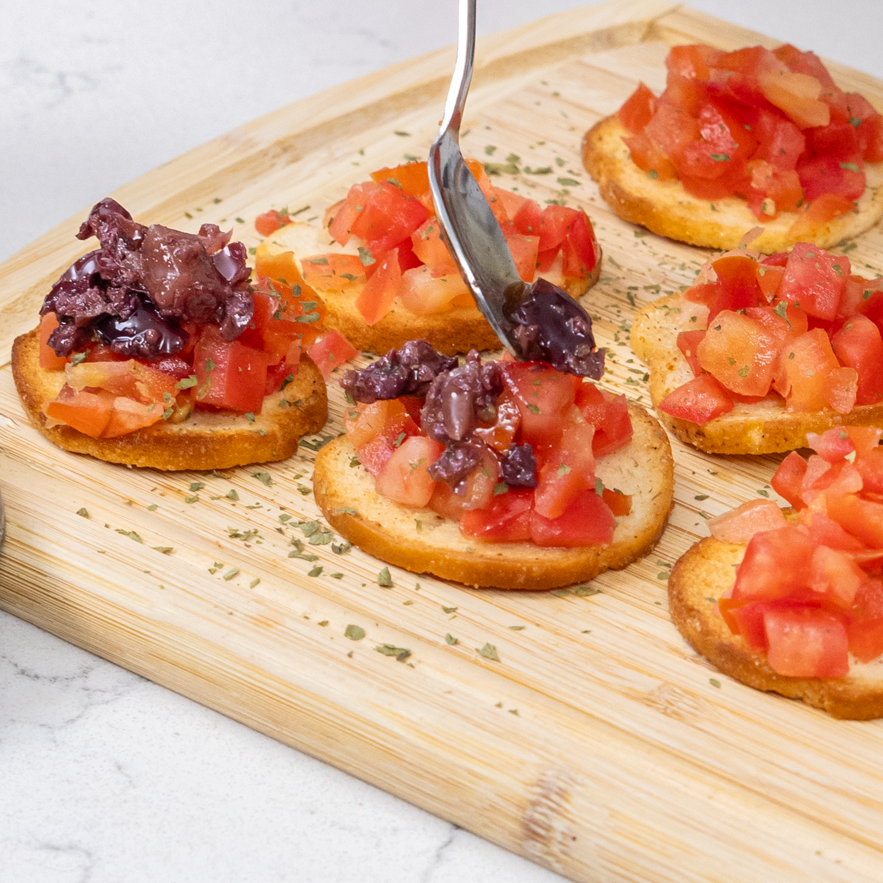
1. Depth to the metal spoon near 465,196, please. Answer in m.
0.641
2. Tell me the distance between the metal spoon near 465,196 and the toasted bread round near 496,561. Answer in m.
0.080
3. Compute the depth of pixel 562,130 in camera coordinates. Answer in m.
0.713
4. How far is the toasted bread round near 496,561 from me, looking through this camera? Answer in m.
0.585
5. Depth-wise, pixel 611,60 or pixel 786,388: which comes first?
pixel 786,388
